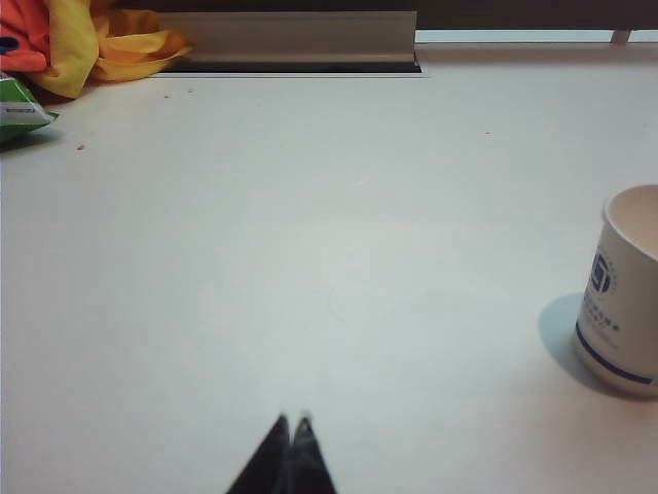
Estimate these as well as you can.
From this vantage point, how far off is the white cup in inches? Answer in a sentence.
The depth of the white cup is 8.1 inches.
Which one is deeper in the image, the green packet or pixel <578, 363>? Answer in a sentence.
Looking at pixel <578, 363> and the green packet, the one further back is the green packet.
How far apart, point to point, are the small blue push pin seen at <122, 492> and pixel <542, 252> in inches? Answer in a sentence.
I can't answer that: there isn't a small blue push pin in the photo.
